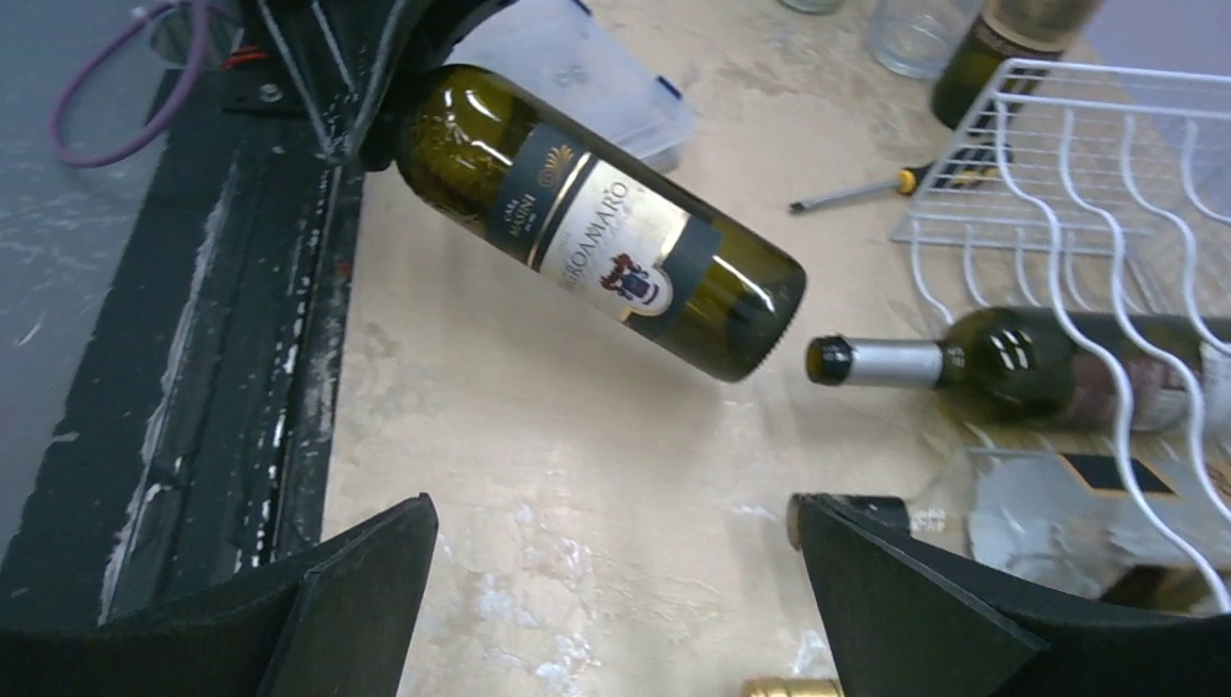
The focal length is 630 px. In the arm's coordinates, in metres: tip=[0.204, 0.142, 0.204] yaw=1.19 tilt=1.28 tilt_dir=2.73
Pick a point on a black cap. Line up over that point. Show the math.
Black cap: pixel (831, 355)
Going straight down, the gripper lands at: (571, 630)
Gap right in the image ≈ 0.135 m
Gap up in the image ≈ 0.135 m
Image right, in the arm's axes = (cos(yaw), sin(yaw)) = (cos(1.19), sin(1.19)) = (0.372, 0.928)
Image up, in the arm's axes = (-sin(yaw), cos(yaw)) = (-0.928, 0.372)
Move = gap right · image right + gap up · image up = 0.135 · (0.372, 0.928) + 0.135 · (-0.928, 0.372) = (-0.075, 0.175) m
New position = tip + move = (0.204, 0.142) + (-0.075, 0.175) = (0.129, 0.317) m
Distance to move = √((-0.075)² + 0.175²) = 0.190 m
Lined up already (within 0.02 m)? 0.190 ≥ 0.02, so no
